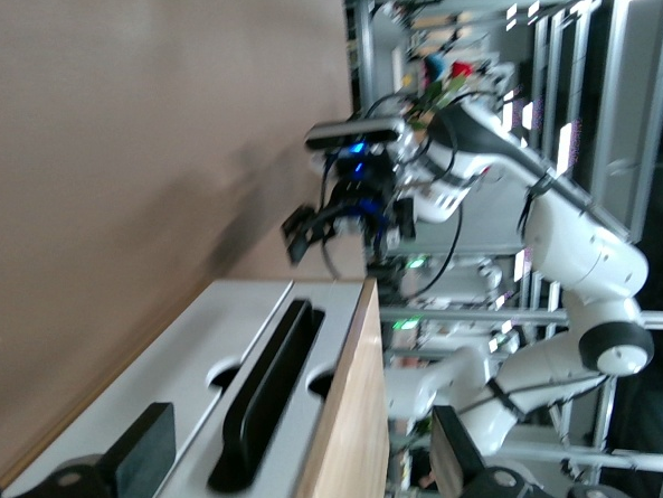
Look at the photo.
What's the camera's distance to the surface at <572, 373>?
That's 822 mm.

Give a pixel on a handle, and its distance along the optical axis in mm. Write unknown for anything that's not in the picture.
<265, 396>, 311 mm

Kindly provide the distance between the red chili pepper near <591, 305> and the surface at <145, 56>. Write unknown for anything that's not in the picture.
unknown

